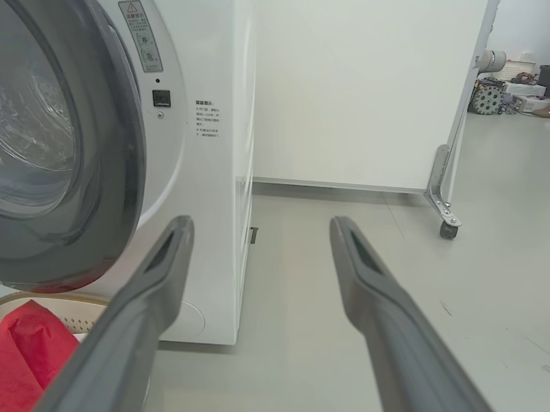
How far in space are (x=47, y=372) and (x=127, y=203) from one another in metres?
0.28

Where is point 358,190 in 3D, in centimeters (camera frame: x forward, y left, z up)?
(117.9, -27.0, 5.2)

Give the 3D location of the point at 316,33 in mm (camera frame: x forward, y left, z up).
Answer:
(847, -101, 421)

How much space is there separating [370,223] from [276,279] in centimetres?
36.9

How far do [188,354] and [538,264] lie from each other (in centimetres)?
84.4

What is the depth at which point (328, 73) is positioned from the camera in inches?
35.32

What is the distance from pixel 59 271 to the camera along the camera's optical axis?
1.261 ft

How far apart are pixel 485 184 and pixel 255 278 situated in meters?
0.97

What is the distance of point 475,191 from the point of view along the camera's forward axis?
1.23m

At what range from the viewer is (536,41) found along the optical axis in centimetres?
258.1

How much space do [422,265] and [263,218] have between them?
415mm

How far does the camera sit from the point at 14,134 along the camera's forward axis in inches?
17.00

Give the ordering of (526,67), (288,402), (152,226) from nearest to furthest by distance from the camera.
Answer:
(152,226) < (288,402) < (526,67)

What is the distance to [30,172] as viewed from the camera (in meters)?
0.45

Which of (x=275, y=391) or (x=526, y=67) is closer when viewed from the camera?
(x=275, y=391)

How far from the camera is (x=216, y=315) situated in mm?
540

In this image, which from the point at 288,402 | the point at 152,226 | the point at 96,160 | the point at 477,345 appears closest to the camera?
the point at 96,160

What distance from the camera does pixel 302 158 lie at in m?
1.03

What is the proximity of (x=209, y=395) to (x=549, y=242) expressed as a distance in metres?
0.96

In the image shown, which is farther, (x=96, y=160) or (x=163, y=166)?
(x=163, y=166)

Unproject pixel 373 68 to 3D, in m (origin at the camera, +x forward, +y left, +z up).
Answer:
(0.888, -0.246, 0.347)

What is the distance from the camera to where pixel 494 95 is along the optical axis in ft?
7.33
